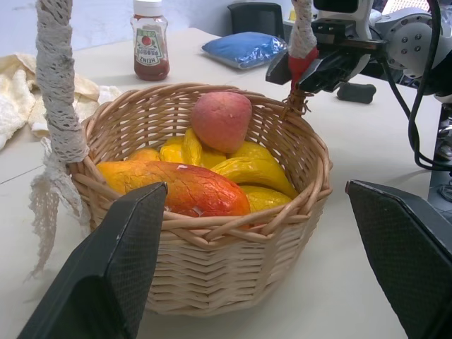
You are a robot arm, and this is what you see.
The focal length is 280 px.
**I'm wondering whether the pink-red peach is less wide than 4 centimeters.**
no

